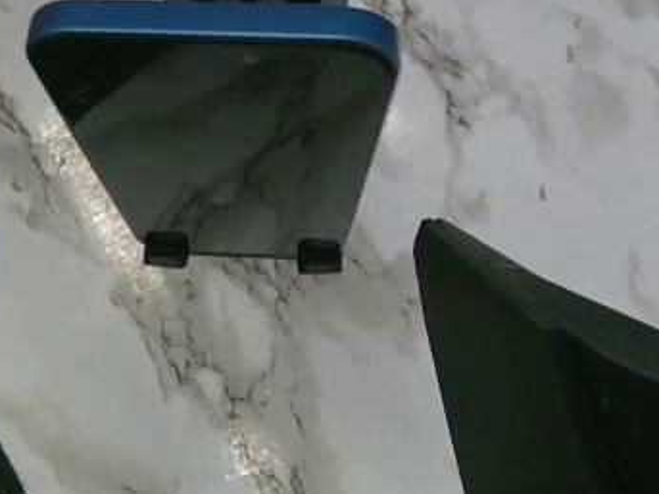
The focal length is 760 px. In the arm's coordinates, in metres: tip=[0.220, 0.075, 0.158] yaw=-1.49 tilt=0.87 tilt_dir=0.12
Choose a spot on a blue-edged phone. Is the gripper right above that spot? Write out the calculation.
Blue-edged phone: at (225, 118)
Where the gripper would land: (224, 209)
Offset right in the picture ~ 0.004 m
Offset up in the picture ~ 0.025 m
Picture right, in the arm's axes = (cos(yaw), sin(yaw)) = (cos(-1.49), sin(-1.49)) = (0.081, -0.997)
Picture up, in the arm's axes = (-sin(yaw), cos(yaw)) = (0.997, 0.081)
Move = offset right * picture right + offset up * picture up = 0.004 * (0.081, -0.997) + 0.025 * (0.997, 0.081) = (0.025, -0.002) m
Goal = tip + move = (0.220, 0.075) + (0.025, -0.002) = (0.245, 0.073) m
Length of the move = sqrt(0.025**2 + (-0.002)**2) = 0.025 m
Lined up (within 0.02 m)? 0.025 >= 0.02, so no
